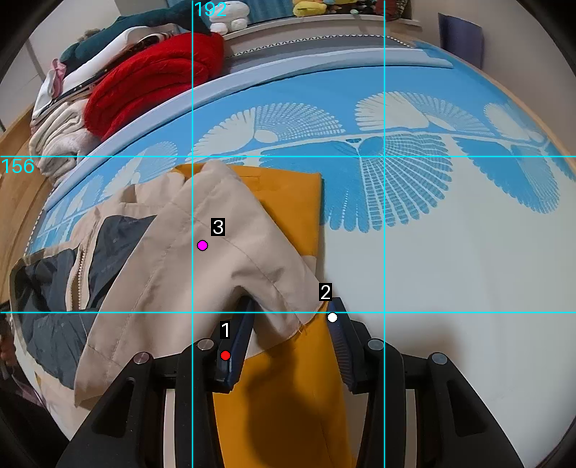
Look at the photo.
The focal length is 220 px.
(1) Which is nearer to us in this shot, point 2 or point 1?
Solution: point 1
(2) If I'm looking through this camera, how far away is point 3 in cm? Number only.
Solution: 12.1
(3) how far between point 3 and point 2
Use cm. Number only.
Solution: 8.2
